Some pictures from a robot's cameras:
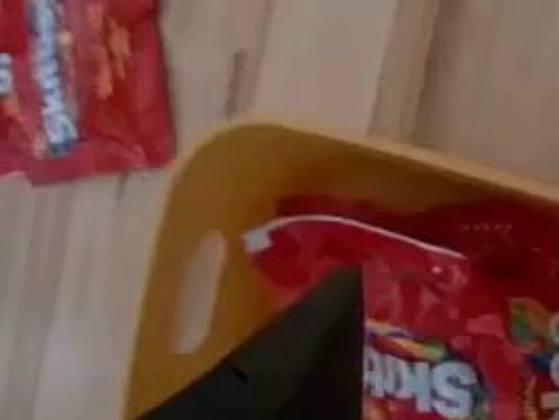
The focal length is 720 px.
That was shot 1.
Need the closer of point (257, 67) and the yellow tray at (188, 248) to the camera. the yellow tray at (188, 248)
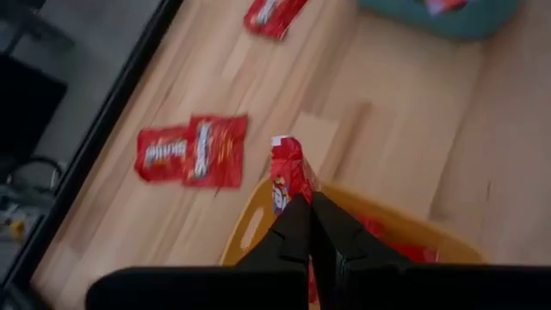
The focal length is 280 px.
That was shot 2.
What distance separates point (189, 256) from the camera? 27.3 centimeters
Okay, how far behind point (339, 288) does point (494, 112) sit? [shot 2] 15.0 centimeters
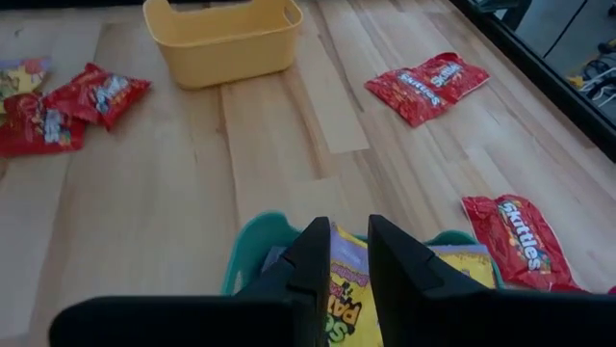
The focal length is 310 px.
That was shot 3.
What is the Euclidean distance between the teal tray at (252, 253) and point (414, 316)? 14.0 centimeters
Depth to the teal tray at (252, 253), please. 19.1 centimeters
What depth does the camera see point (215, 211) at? 25.5 centimeters
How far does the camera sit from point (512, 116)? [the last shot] 35.6 centimeters
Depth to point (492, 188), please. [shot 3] 29.1 centimeters
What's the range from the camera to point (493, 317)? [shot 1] 14.8 centimeters
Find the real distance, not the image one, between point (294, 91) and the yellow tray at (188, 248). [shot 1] 6.6 centimeters
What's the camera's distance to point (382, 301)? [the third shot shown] 8.5 centimeters
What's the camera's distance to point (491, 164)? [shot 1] 19.1 centimeters
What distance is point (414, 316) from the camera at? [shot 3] 6.4 centimeters
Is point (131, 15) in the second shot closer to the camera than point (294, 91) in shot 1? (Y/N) N
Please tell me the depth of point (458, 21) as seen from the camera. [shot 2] 21.7 centimeters
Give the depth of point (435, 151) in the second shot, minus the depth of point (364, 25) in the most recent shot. -22.4 centimeters
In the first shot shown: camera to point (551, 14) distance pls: 18.0 centimeters
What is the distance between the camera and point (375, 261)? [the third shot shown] 8.9 centimeters
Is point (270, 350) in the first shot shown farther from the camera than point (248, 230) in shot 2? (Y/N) N
